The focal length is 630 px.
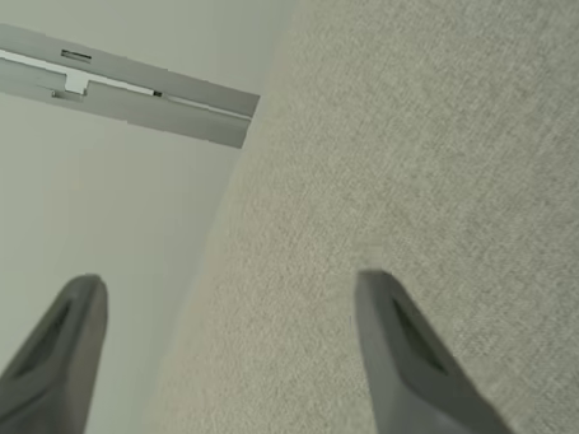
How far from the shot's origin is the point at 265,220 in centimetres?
36.0

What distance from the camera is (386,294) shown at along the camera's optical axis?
102 millimetres

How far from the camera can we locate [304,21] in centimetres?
38.3

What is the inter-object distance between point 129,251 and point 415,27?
67.1cm

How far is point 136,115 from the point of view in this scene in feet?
2.51

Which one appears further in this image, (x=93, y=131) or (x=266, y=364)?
(x=93, y=131)

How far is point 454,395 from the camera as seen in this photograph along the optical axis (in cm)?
8.3

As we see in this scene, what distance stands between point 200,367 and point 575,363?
0.29 metres

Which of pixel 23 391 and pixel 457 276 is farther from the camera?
pixel 457 276

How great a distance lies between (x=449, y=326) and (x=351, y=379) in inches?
2.21

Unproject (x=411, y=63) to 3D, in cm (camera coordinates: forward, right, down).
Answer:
(25.5, 4.7, -6.0)

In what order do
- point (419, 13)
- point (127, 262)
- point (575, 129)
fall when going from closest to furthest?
point (575, 129) < point (419, 13) < point (127, 262)

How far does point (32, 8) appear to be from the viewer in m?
0.68

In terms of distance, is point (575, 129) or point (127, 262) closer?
point (575, 129)

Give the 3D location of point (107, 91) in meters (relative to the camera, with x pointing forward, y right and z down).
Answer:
(0.739, -0.218, -0.151)

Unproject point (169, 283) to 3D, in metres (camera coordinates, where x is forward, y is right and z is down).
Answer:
(0.904, -0.174, 0.097)

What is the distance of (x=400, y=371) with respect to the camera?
8.6 cm

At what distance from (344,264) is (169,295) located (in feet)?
2.24

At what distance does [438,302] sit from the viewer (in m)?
0.21

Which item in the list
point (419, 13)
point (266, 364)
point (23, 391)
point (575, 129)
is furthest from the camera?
point (266, 364)

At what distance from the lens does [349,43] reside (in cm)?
31.2

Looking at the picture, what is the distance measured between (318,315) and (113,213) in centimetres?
60.2
